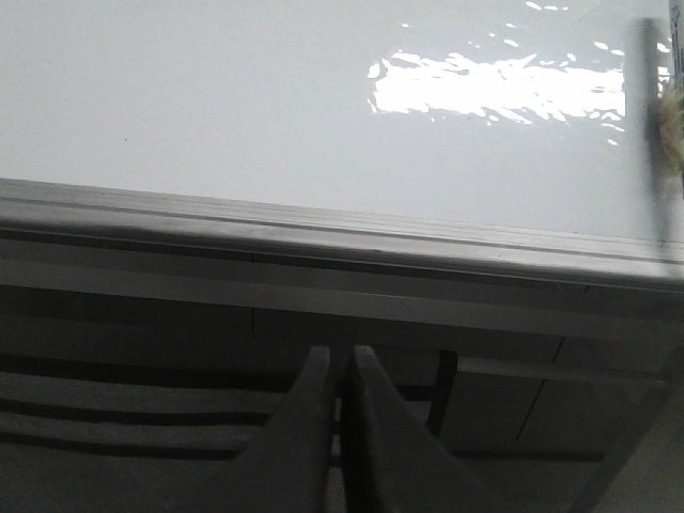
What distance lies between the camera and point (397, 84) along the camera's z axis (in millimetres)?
251

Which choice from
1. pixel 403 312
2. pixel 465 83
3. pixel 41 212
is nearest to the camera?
pixel 41 212

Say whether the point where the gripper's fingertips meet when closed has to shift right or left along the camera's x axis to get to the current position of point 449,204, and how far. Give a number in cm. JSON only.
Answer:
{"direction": "right", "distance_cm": 5.0}

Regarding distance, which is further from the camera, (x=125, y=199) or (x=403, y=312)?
(x=403, y=312)

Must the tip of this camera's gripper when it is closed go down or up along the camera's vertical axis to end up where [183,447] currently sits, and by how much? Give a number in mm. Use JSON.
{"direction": "down", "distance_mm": 130}

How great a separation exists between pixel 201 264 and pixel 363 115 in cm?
10.4

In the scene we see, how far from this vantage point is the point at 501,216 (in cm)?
24.2

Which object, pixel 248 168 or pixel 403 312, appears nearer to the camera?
pixel 248 168

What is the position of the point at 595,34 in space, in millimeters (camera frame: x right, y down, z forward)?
(123, -97, 258)

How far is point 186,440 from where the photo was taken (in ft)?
1.320

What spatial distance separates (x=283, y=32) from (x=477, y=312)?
168mm

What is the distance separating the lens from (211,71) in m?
0.250

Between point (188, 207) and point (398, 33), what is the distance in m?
0.130

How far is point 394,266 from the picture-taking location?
23.9 centimetres

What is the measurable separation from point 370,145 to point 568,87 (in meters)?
0.099

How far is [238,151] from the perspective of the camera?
0.244m

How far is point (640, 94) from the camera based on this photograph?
0.253 meters

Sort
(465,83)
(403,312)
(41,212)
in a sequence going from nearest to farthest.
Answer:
(41,212) < (465,83) < (403,312)

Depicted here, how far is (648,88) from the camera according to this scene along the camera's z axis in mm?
254

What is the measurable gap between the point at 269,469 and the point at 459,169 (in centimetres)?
19.7

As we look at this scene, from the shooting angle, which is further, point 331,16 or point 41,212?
point 331,16

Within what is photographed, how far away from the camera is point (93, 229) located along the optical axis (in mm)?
233

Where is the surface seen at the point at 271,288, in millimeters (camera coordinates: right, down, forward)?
(-35, 26, 261)

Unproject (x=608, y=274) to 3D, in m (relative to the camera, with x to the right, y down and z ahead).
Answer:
(0.117, 0.017, 0.234)

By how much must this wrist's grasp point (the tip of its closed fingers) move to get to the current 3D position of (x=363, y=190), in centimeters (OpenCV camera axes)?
(1.0, -5.3, 12.6)

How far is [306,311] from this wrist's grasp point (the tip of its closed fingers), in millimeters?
163

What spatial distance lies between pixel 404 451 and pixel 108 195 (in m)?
0.203
